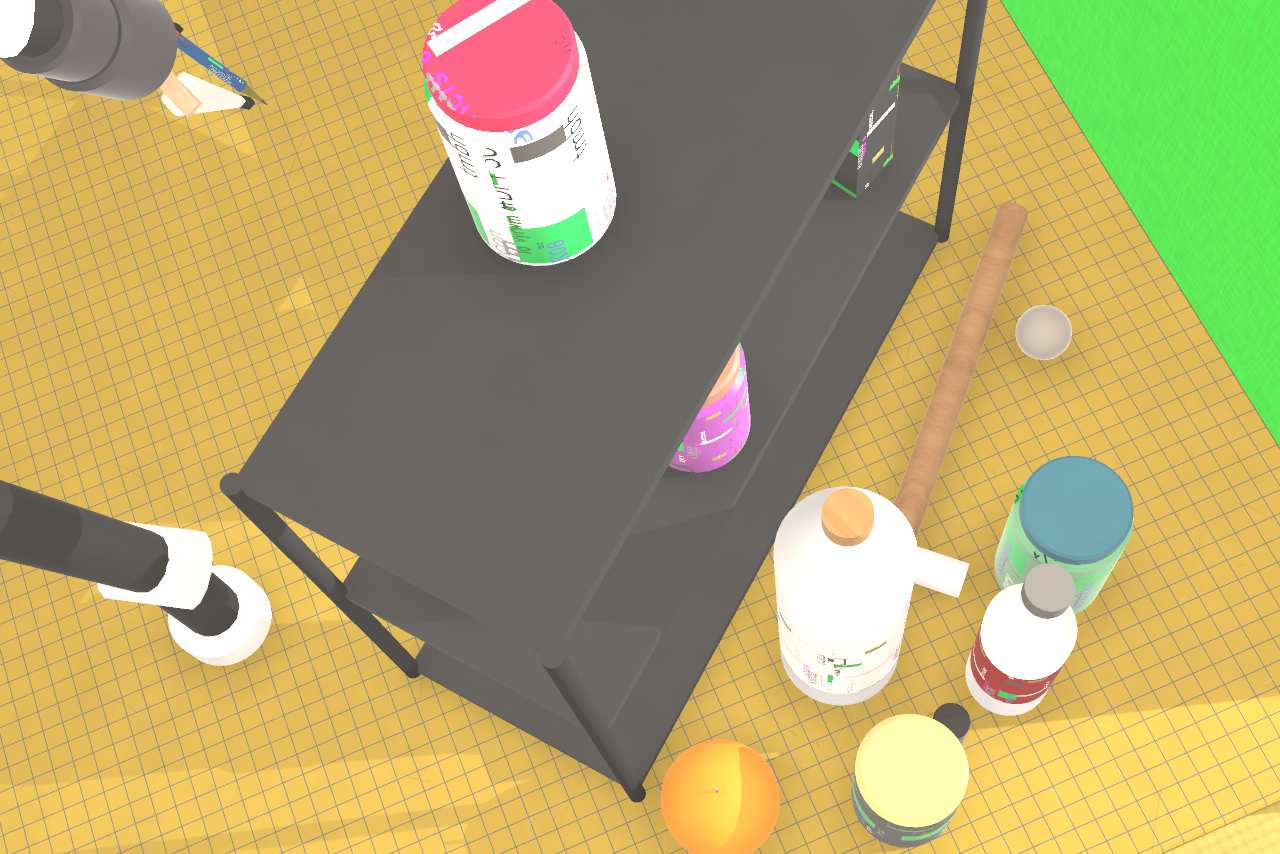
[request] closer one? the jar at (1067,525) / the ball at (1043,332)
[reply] The jar.
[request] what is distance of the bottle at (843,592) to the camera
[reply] It's roughly 0.96 m from the lens.
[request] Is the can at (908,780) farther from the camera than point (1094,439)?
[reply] No.
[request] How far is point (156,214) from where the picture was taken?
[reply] I'd say 1.41 m.
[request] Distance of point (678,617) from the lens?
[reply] 1.22 m, roughly.
